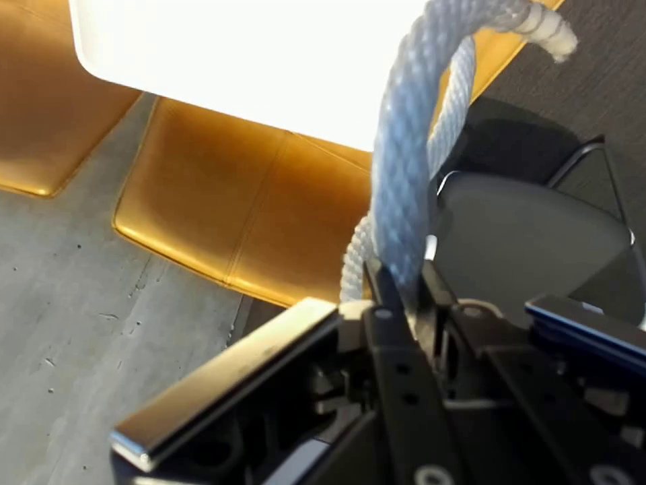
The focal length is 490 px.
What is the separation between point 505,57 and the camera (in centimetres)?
63.0

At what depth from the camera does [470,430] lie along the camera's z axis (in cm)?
9.0

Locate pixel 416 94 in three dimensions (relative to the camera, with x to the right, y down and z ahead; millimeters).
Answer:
(27, -43, 143)

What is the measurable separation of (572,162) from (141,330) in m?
1.408

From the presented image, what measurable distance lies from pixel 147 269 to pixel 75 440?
251 mm

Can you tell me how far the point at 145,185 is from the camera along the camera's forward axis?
664 millimetres

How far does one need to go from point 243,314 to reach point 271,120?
1.020ft

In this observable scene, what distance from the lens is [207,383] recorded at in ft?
0.323

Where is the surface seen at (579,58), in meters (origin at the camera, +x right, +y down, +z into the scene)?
(0.688, -0.495, 1.336)

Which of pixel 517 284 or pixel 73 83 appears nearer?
pixel 73 83

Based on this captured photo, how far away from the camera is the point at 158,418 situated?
8.7 cm

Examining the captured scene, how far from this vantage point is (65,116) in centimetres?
65.0

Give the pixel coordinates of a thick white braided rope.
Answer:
(402, 135)

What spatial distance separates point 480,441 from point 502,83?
4.968 feet

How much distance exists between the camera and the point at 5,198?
726 millimetres

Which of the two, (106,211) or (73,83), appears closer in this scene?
(73,83)

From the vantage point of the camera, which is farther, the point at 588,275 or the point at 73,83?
the point at 588,275

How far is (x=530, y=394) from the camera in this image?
9.0 cm
